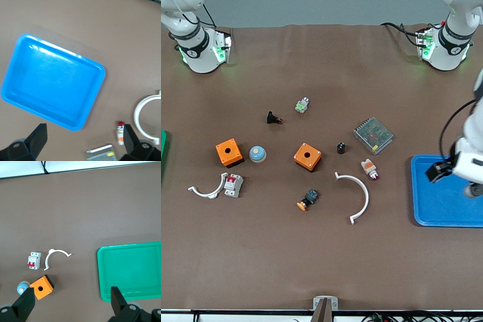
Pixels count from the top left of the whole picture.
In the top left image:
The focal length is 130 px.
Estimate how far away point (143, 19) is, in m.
0.46
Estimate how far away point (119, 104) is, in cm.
49.0
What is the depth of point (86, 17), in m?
0.47
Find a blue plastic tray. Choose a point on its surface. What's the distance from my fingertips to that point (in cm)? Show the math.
Where the fingertips would meet: at (85, 131), depth ~ 16.4 cm
Blue plastic tray: at (18, 67), depth ~ 49.0 cm
Ahead = object depth - fingertip depth = 49.0 - 16.4 = 32.6 cm
Right of the fingertips ~ -27.2 cm
Down from the fingertips ~ -11.8 cm
Total distance = sqrt(ahead**2 + right**2 + down**2) = sqrt(32.6**2 + (-27.2)**2 + (-11.8)**2) = 44.1 cm
